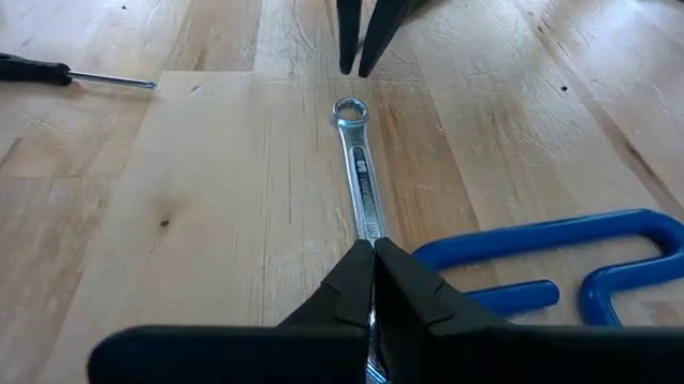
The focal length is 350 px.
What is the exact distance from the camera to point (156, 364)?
3.6 centimetres

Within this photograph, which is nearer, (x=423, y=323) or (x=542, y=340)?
(x=542, y=340)

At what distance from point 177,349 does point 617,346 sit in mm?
45

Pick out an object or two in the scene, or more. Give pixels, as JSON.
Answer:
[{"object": "silver wrench", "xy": [360, 190]}]

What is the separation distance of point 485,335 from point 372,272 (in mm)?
43

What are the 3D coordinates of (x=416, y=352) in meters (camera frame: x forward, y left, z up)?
(0.064, -0.014, -0.030)

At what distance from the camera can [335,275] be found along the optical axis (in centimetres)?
7.7

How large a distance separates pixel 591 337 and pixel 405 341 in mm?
41

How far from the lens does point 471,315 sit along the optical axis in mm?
61

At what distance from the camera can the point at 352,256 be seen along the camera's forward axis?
0.089 m

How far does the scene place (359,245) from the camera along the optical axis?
9.9 centimetres

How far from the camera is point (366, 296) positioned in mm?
69

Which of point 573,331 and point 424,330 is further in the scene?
point 424,330

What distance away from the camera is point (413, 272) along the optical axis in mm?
80

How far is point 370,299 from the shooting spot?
6.9cm

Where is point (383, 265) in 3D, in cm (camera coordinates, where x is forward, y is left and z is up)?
(8.5, -1.0, -1.8)

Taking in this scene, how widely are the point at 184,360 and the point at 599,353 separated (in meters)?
0.043
